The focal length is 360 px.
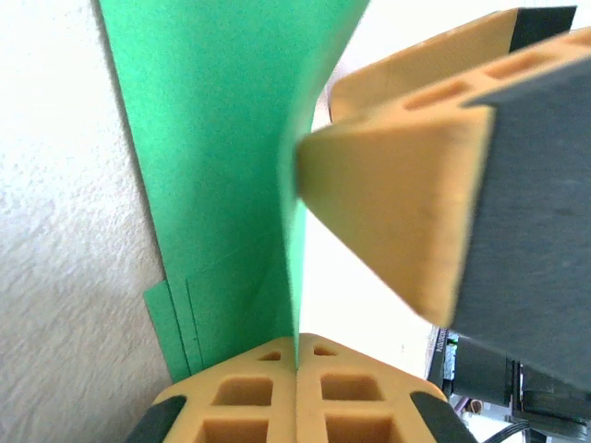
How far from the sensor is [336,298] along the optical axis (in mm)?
142

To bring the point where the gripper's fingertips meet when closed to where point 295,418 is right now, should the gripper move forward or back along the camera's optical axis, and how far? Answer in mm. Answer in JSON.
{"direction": "back", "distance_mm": 36}

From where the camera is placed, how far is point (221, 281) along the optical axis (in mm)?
80

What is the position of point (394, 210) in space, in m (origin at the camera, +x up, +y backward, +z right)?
(0.001, -0.055, 0.016)

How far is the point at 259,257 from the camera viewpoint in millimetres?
87

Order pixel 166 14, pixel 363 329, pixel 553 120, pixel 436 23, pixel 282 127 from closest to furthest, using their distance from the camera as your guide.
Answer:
pixel 553 120, pixel 166 14, pixel 282 127, pixel 363 329, pixel 436 23

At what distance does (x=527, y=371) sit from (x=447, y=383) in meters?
0.079

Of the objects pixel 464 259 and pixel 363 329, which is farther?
pixel 363 329

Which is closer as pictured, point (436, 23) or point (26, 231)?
point (26, 231)

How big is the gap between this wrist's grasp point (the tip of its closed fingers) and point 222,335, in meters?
0.022

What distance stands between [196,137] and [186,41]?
1.7 cm

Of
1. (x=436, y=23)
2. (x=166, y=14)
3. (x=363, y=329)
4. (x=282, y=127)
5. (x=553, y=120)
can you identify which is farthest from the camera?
(x=436, y=23)

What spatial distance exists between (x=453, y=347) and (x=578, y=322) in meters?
0.384

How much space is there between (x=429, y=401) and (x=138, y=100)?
0.071 m

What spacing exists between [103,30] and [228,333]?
6.4 cm

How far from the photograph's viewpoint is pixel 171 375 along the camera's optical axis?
0.239 ft

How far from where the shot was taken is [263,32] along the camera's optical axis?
0.252ft

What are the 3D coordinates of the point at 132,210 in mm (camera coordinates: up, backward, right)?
(1, -63, -28)

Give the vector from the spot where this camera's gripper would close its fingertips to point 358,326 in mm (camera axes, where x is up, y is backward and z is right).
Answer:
(-16, -76, 31)

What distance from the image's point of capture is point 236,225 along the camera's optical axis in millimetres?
81

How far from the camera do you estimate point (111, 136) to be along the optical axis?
5.9 centimetres

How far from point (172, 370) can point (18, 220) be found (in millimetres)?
41

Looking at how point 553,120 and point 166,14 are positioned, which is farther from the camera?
point 166,14

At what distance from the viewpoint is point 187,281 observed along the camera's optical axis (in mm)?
73

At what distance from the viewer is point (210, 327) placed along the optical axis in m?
0.079

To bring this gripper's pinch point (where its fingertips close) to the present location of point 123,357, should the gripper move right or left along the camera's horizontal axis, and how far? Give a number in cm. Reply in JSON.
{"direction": "left", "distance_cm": 3.1}

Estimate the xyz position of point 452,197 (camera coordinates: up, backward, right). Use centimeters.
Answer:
(0.3, -4.6, 2.1)
